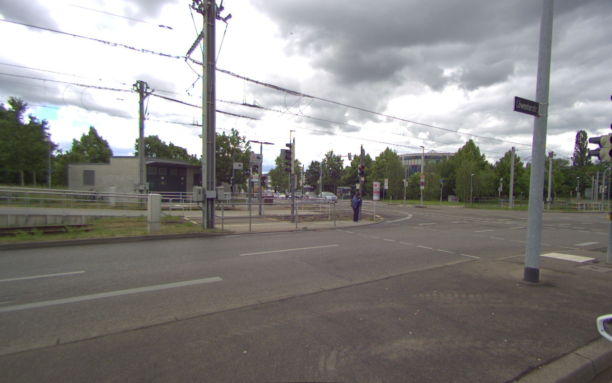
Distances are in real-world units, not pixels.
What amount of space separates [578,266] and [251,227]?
30.6 ft

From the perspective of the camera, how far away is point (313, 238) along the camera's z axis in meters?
9.69

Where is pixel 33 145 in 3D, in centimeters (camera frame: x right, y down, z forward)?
(-2160, -367, 2464)

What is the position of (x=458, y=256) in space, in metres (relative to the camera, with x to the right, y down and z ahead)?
(3.59, 1.43, 7.49)

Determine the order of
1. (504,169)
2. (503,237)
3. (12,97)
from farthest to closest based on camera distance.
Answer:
(504,169), (12,97), (503,237)

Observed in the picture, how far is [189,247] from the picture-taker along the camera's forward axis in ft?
26.0

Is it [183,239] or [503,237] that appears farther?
[503,237]

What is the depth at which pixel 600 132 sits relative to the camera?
23.7 ft

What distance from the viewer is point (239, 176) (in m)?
33.2

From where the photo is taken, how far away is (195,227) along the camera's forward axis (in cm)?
1069

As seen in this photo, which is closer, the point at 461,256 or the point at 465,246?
the point at 461,256

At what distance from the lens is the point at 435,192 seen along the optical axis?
5665 cm

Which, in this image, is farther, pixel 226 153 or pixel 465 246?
pixel 226 153

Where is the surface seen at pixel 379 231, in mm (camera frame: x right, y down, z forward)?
(2635, 1355, 11614)

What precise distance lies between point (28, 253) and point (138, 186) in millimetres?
16255

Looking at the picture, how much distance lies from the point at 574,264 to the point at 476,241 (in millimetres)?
3114

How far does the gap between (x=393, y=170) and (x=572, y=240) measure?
52.2 metres

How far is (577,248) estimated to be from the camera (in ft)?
28.7

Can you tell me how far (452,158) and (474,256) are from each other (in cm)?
6345

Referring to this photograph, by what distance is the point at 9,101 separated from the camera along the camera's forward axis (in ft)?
80.9

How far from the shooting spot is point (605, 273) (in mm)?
5982

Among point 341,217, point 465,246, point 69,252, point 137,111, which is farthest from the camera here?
point 137,111

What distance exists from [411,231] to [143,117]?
60.9 ft
